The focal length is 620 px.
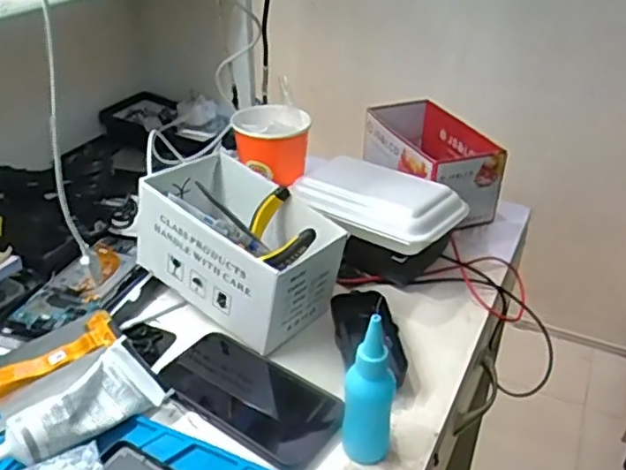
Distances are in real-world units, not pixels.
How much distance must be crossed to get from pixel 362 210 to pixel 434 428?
0.725 ft

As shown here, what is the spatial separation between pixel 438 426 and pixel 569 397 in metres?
1.13

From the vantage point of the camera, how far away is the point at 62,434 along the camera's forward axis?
17.32 inches

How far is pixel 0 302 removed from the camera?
576 millimetres

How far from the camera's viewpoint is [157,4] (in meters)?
0.93

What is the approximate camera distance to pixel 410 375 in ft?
1.73

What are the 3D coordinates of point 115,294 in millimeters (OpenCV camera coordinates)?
(-192, 58, 604)

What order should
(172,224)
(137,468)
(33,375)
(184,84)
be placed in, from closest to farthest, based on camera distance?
(137,468) < (33,375) < (172,224) < (184,84)

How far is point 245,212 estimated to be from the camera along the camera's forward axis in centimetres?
64.0

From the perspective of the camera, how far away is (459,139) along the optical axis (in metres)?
0.79

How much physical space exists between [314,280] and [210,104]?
0.45 metres

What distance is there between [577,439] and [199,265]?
1.18m

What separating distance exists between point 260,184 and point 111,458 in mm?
281

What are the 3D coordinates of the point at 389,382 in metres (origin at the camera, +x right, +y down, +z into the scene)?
(0.053, 0.103, 0.432)

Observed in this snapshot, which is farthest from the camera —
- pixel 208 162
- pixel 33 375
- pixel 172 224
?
pixel 208 162

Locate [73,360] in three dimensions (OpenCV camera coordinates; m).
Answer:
(-0.196, 0.102, 0.509)

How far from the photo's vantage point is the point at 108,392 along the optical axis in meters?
0.48

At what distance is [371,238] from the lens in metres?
0.61

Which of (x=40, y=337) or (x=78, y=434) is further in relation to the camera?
(x=40, y=337)

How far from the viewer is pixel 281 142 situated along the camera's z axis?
0.66 m

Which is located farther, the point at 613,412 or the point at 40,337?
the point at 613,412

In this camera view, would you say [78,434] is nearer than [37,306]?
Yes

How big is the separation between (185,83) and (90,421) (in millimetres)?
675
